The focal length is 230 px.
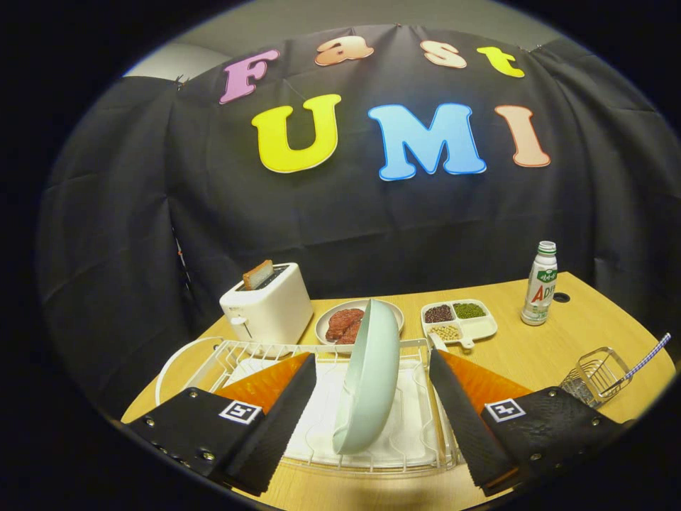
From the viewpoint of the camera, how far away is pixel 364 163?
65.5 cm

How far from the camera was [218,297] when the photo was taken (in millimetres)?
840

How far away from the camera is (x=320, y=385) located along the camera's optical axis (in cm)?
32.0

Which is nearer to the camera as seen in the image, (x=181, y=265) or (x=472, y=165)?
(x=472, y=165)

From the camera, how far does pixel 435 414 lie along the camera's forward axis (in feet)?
0.718

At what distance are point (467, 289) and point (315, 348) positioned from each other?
0.440m

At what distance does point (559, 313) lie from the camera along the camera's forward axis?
0.335 meters

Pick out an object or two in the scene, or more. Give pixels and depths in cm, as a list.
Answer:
- bench [540, 347]: 26.9 cm

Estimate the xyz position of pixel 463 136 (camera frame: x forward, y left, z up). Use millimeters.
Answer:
(585, -379, 455)

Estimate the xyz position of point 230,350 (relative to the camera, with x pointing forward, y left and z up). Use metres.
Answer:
(0.403, 0.234, -0.217)

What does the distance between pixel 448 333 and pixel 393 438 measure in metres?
0.254

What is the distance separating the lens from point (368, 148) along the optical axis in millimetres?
643

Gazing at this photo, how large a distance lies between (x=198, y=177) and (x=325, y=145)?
509 mm

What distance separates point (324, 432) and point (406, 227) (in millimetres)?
633

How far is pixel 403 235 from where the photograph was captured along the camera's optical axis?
69.0cm

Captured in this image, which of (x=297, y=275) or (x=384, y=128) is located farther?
(x=384, y=128)

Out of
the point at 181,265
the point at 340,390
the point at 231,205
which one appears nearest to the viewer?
the point at 340,390

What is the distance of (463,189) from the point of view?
2.059ft
